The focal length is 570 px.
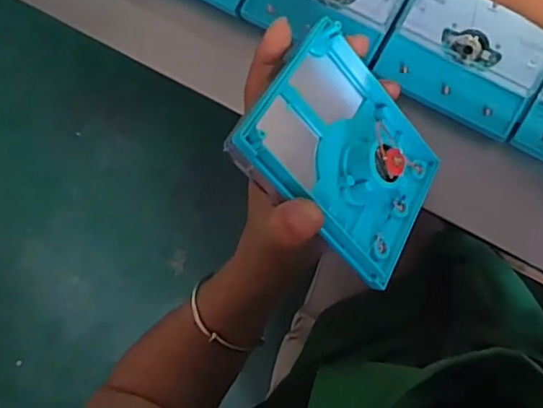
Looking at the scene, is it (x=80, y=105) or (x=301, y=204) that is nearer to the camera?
(x=301, y=204)

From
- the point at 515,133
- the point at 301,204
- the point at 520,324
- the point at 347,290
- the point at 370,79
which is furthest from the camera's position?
the point at 520,324

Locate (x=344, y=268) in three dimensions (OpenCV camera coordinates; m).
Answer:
(0.082, 0.072, 0.646)

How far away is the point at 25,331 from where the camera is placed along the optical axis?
4.115ft

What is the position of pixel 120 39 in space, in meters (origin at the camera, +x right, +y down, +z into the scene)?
(-0.118, -0.128, 0.446)

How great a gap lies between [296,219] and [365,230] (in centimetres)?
5.3

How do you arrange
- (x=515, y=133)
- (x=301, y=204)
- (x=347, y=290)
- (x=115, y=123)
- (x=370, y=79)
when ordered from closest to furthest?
(x=301, y=204) → (x=370, y=79) → (x=515, y=133) → (x=347, y=290) → (x=115, y=123)

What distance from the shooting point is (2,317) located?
125.7 cm

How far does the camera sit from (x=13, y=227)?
127.9cm

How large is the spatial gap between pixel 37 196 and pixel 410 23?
1089 mm

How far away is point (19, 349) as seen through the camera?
1254 millimetres

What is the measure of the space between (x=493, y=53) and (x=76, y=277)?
1.067m

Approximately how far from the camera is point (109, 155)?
4.032 feet

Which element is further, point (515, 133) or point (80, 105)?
point (80, 105)

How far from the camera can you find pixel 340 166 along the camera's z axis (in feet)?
1.005

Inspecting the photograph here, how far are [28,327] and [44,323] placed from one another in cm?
3.9

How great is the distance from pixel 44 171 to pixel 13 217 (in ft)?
0.415

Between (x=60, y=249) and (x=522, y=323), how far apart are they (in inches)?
36.95

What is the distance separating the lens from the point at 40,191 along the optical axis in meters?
1.274

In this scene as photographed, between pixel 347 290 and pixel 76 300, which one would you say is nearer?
pixel 347 290

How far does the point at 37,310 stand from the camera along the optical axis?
1.249 meters

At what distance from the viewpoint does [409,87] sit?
384mm

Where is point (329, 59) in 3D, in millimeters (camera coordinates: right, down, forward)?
(33, -81, 321)
